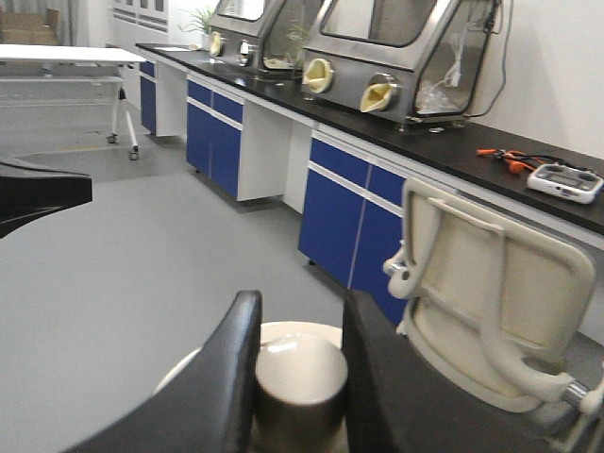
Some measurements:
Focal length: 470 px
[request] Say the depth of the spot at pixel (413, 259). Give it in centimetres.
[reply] The spot at pixel (413, 259) sits about 114.4 centimetres away.
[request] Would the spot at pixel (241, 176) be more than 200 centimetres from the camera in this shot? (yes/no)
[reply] Yes
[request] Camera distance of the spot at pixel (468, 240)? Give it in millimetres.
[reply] Its depth is about 922 millimetres.
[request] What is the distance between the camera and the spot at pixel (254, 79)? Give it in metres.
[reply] It's 2.653 metres away.
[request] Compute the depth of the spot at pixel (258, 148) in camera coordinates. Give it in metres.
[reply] Roughly 2.701 metres.
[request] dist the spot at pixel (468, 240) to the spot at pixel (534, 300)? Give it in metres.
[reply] I'd say 0.158 metres.
